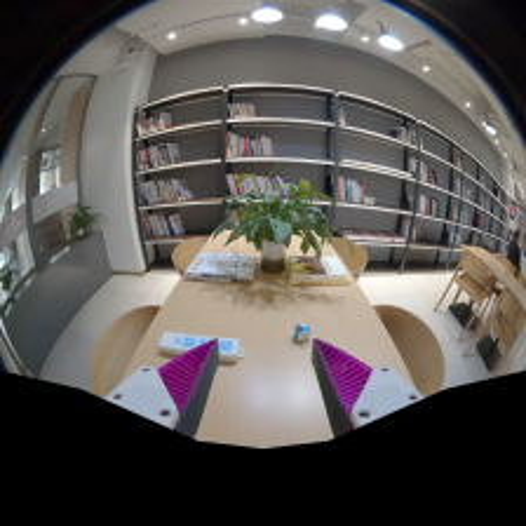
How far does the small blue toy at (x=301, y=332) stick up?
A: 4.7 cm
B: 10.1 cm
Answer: A
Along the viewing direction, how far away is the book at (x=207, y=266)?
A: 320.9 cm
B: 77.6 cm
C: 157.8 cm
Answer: B
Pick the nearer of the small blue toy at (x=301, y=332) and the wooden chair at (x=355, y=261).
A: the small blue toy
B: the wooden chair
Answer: A
